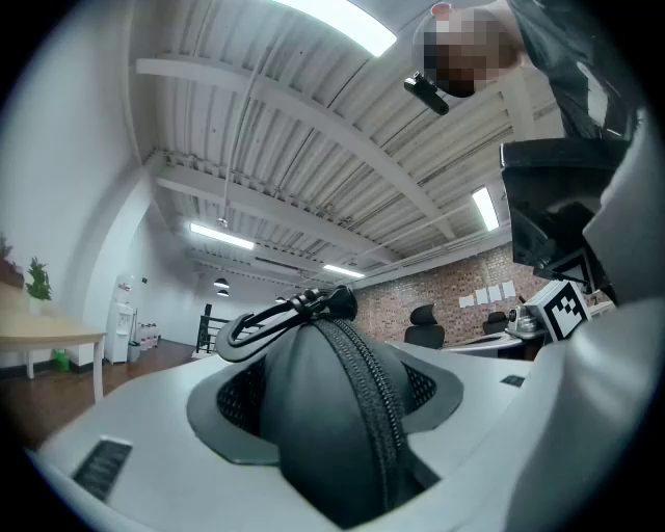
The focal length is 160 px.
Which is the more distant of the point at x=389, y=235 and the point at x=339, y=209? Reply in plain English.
Farther: the point at x=389, y=235
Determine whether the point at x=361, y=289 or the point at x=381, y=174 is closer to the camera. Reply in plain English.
The point at x=381, y=174 is closer to the camera.
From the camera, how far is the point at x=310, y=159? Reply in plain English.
About 6.2 feet.
